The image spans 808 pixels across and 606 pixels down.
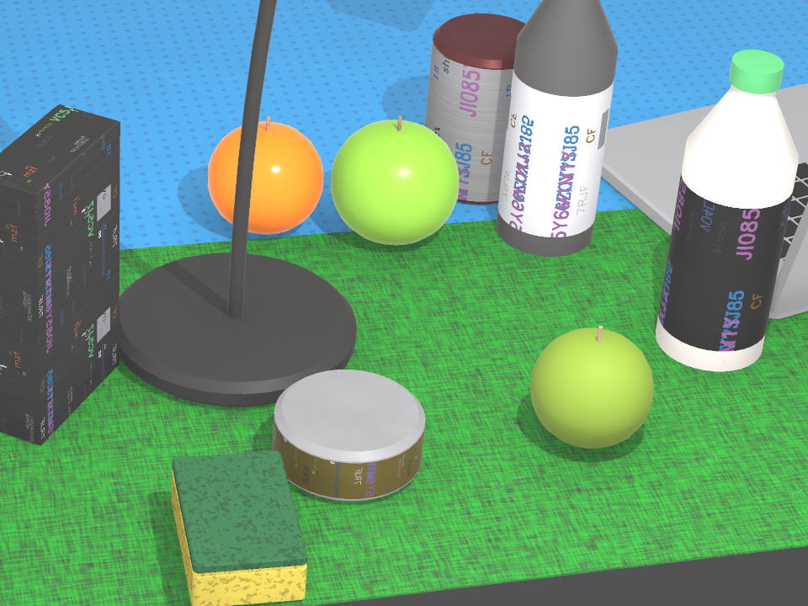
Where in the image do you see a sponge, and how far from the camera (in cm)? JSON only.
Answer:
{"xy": [238, 529], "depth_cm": 122.0}

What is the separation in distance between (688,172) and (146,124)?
1.418ft

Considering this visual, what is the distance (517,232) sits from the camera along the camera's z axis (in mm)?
1518

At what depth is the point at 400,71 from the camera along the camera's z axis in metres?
1.720

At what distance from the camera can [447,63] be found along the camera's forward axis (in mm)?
1520

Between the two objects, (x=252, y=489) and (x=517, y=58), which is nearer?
(x=252, y=489)

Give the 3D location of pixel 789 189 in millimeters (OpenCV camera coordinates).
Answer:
(226, -66, 1370)

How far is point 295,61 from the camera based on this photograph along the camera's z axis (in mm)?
1720

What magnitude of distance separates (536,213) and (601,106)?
0.275ft

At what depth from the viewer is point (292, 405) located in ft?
4.287

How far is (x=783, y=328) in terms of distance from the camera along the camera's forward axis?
1.470m

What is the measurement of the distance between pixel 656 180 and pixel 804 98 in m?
0.178

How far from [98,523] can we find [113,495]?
26 mm

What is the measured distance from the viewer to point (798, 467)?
1.351m

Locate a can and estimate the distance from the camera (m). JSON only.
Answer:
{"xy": [348, 434], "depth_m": 1.288}

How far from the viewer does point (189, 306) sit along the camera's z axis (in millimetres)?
1411

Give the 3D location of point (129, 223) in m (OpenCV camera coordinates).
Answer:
(-0.179, -0.052, 1.520)

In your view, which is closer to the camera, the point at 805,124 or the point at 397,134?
the point at 397,134
